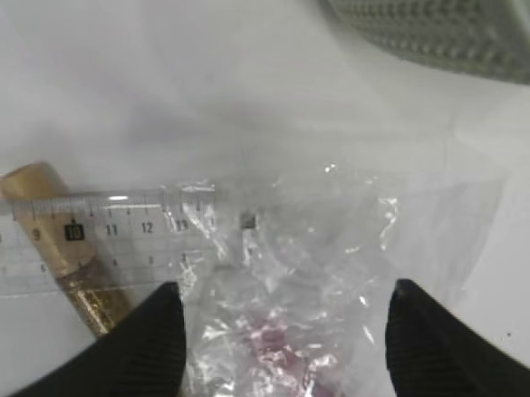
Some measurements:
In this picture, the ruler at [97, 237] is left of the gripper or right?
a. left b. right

a

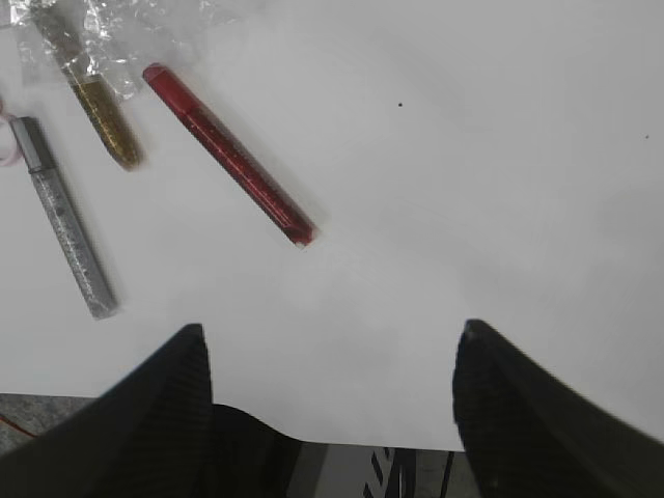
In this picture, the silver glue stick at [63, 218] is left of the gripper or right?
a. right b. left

b

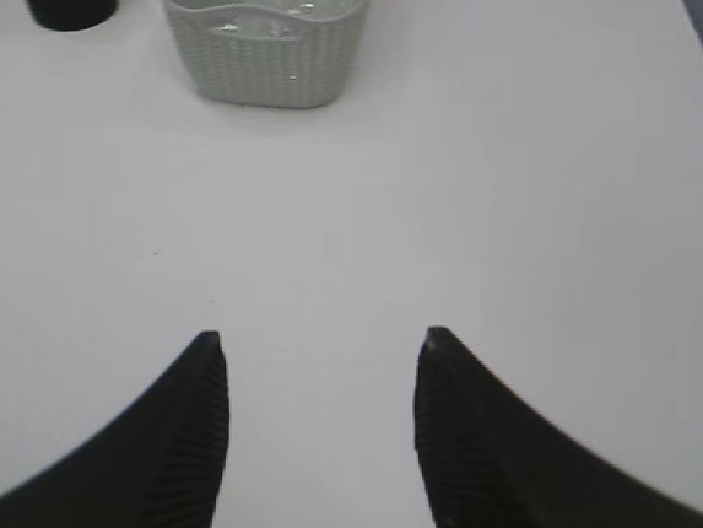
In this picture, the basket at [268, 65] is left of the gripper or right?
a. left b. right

a

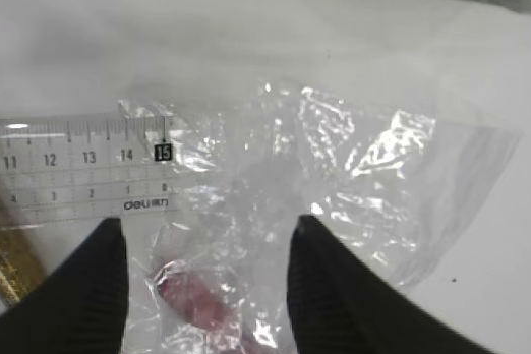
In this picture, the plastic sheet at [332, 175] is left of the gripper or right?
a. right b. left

a

